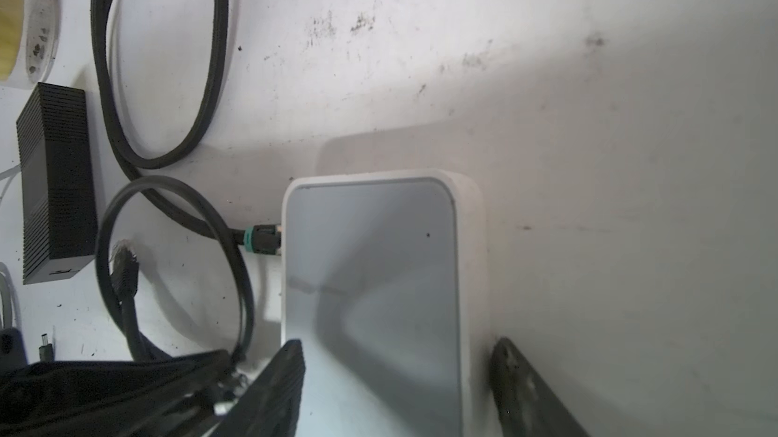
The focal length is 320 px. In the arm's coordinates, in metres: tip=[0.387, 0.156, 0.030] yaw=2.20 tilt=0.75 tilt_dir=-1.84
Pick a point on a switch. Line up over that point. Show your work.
Switch: at (373, 269)
Going straight down, the gripper lands at: (396, 356)
Gap right in the image: about -0.005 m
Gap up in the image: about 0.024 m
Image right, in the arm's axes = (cos(yaw), sin(yaw)) = (cos(2.20), sin(2.20)) = (-0.589, 0.808)
Image up, in the arm's axes = (-sin(yaw), cos(yaw)) = (-0.808, -0.589)
Move = gap right * image right + gap up * image up = -0.005 * (-0.589, 0.808) + 0.024 * (-0.808, -0.589) = (-0.016, -0.018) m
Goal = tip + move = (0.387, 0.156) + (-0.016, -0.018) = (0.371, 0.138) m
Length of the move = sqrt((-0.016)^2 + (-0.018)^2) = 0.024 m
Lined up already (within 0.02 m)? 0.024 >= 0.02, so no
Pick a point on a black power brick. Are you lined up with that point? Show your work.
Black power brick: at (56, 181)
Going straight down, the gripper lands at: (396, 356)
Gap right in the image: about -0.295 m
Gap up in the image: about 0.062 m
Image right, in the arm's axes = (cos(yaw), sin(yaw)) = (cos(2.20), sin(2.20)) = (-0.589, 0.808)
Image up, in the arm's axes = (-sin(yaw), cos(yaw)) = (-0.808, -0.589)
Move = gap right * image right + gap up * image up = -0.295 * (-0.589, 0.808) + 0.062 * (-0.808, -0.589) = (0.124, -0.275) m
Goal = tip + move = (0.387, 0.156) + (0.124, -0.275) = (0.511, -0.119) m
Length of the move = sqrt(0.124^2 + (-0.275)^2) = 0.302 m
Lined up (within 0.02 m)? 0.302 >= 0.02, so no
